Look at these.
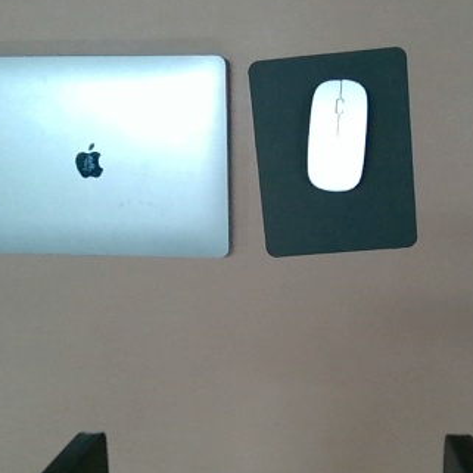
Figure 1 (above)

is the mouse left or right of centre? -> right
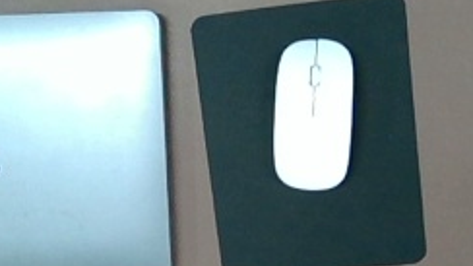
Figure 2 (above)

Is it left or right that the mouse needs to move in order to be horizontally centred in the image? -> left
